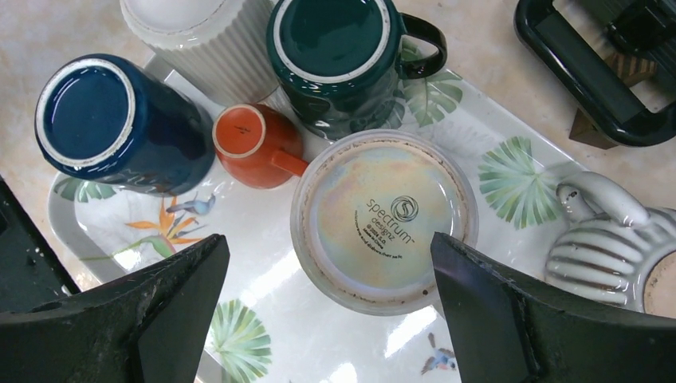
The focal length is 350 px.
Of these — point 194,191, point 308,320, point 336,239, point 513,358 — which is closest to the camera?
point 513,358

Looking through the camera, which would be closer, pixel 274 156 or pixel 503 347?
pixel 503 347

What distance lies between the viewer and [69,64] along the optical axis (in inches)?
8.55

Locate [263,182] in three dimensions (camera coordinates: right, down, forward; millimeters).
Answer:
(-57, -9, 263)

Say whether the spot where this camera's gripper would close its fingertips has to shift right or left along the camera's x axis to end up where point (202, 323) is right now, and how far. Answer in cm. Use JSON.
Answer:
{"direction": "left", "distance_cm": 4.4}

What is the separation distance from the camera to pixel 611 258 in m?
0.193

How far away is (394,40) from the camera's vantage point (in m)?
0.199

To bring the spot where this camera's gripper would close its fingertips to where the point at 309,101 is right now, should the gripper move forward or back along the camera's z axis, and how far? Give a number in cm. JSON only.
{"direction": "forward", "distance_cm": 6.3}

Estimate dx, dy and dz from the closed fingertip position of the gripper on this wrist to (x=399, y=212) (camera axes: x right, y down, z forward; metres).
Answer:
(0.032, -0.012, 0.006)

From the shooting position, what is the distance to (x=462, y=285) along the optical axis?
0.115 m

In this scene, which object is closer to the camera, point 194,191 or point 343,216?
point 343,216

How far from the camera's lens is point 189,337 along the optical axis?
0.110 meters

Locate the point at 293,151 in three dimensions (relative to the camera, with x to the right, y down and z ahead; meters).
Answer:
(-0.033, -0.032, 0.260)

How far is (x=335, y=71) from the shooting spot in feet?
0.646

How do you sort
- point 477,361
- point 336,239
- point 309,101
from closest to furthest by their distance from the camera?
point 477,361 < point 336,239 < point 309,101

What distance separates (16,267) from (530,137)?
0.448 metres

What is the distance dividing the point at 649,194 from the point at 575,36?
0.444ft

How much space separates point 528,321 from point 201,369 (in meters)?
0.269

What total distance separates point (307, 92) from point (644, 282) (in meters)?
0.211

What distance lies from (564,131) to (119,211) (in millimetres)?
376

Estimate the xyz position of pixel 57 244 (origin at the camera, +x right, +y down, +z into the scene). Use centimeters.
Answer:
(-25.0, 4.5, 30.4)

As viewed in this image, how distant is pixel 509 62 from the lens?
28.0 cm

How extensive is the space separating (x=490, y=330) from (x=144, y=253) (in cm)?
28.4

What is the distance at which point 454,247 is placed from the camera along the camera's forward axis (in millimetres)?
124

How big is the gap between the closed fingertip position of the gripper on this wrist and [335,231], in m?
0.009

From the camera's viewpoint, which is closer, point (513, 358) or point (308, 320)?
point (513, 358)

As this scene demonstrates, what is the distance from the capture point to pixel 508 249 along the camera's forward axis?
0.856ft
